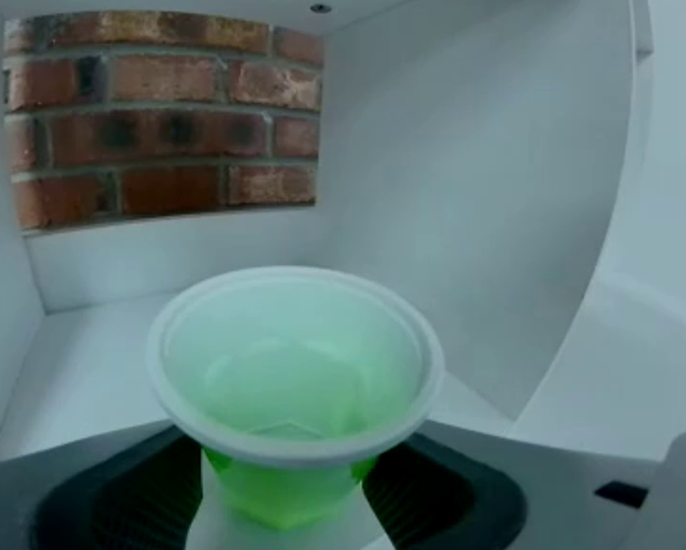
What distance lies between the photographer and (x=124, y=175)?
0.771 ft

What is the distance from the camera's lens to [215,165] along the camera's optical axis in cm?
29.2

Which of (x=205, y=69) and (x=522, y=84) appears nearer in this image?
(x=522, y=84)

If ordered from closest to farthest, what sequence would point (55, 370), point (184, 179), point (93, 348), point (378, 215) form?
point (55, 370), point (93, 348), point (378, 215), point (184, 179)

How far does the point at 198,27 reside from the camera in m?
0.219

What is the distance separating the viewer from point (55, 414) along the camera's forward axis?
0.090 metres

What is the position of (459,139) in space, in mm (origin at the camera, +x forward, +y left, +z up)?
(157, -69, 78)

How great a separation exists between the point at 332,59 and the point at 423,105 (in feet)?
0.412

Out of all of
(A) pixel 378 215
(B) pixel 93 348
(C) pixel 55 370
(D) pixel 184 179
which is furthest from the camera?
(D) pixel 184 179

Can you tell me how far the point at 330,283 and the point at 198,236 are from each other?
7.26 inches

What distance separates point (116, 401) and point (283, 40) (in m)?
0.386

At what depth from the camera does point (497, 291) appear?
0.158 m

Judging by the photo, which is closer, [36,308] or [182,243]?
[36,308]

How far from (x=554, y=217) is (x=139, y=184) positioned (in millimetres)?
345

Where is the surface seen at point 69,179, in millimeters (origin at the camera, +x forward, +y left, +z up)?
(199, 269, 100)

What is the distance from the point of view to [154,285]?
0.216 m

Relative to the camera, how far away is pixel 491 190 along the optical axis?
14.8cm

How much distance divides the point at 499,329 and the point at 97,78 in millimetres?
395

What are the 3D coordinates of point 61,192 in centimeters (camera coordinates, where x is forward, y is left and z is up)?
(19.8, 27.8, 8.7)

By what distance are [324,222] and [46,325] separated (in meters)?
0.257

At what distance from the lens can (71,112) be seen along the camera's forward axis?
0.179 meters

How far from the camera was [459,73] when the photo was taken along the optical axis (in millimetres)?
146

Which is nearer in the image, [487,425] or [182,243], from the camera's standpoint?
[487,425]
